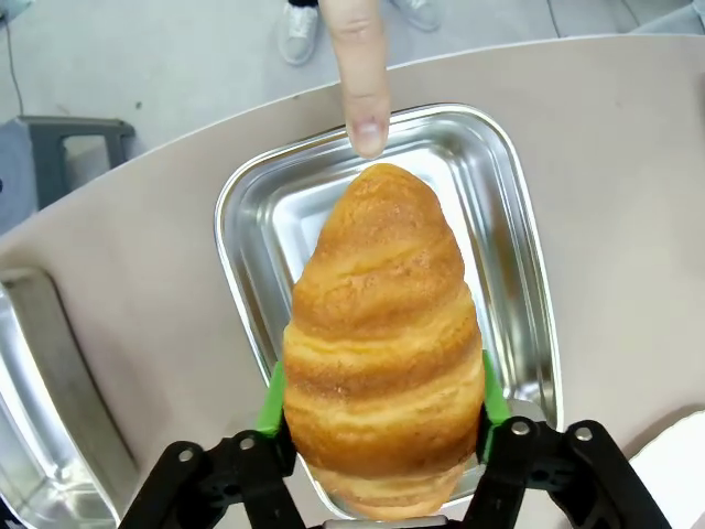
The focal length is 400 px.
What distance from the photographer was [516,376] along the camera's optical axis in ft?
0.71

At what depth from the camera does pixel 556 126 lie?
200 mm

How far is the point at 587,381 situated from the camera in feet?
0.75

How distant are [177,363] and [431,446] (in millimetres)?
171

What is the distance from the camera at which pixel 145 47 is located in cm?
100.6

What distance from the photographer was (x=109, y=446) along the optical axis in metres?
0.20

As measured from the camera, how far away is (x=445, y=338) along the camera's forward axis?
10.0 centimetres

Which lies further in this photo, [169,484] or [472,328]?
[472,328]

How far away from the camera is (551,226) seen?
210 millimetres

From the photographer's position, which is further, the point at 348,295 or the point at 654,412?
the point at 654,412

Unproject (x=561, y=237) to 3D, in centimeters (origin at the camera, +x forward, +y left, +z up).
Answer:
(21.1, -12.2, 1.9)

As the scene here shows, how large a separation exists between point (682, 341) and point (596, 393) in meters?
0.09

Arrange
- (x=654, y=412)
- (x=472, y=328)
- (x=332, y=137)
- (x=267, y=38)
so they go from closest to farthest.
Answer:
(x=472, y=328) < (x=332, y=137) < (x=654, y=412) < (x=267, y=38)

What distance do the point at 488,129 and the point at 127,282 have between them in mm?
206

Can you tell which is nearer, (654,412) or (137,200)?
(137,200)

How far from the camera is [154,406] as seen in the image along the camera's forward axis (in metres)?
0.22

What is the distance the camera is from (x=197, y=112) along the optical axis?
1.05m

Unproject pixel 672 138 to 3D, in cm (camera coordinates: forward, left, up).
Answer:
(20.1, -22.2, 9.1)

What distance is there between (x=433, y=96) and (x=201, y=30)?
45.11 inches

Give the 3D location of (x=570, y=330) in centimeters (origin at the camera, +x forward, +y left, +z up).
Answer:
(22.1, -13.5, -3.7)

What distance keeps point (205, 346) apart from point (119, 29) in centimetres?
133.2

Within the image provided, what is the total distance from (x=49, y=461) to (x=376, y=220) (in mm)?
325

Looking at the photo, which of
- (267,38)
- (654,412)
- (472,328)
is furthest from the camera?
(267,38)
